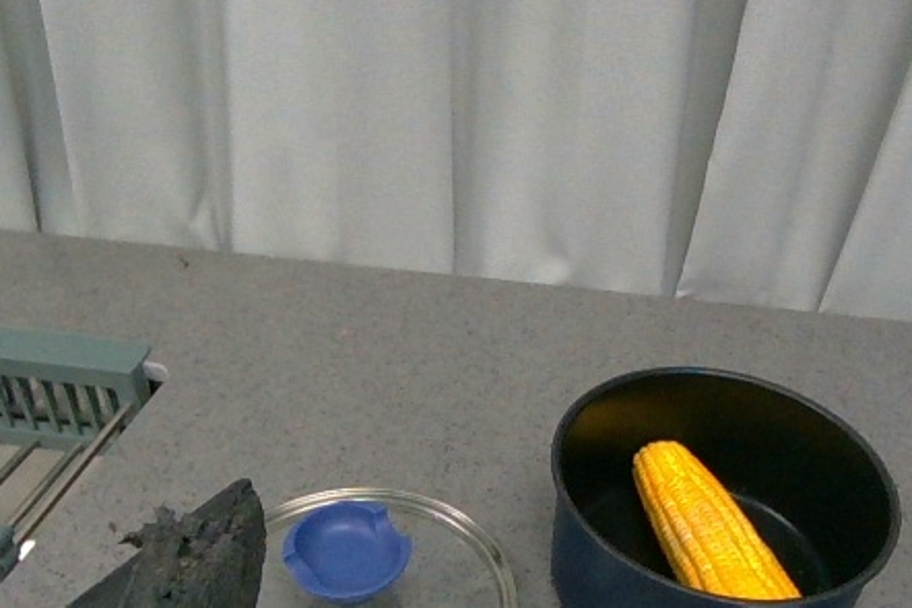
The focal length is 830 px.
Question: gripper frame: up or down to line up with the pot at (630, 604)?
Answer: It's down in the gripper's frame.

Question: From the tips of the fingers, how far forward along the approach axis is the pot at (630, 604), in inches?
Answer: Approximately 7.2 in.

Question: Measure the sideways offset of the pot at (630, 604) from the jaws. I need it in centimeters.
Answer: My estimate is 3.7 cm to the right.

